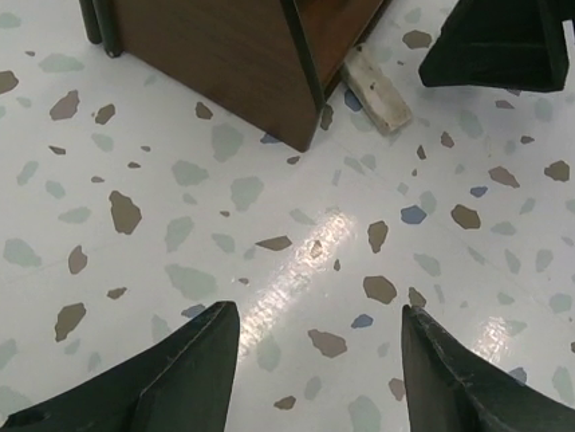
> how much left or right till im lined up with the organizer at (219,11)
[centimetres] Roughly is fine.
Maybe 5 centimetres to the left.
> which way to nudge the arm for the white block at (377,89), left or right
The answer is right.
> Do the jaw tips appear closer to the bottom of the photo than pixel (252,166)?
Yes.
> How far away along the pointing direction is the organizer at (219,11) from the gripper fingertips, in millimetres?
The organizer at (219,11) is 146 millimetres ahead.
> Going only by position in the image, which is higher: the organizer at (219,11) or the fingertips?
In the image, the organizer at (219,11) appears higher than the fingertips.
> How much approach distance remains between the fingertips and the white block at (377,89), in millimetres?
About 197 millimetres.
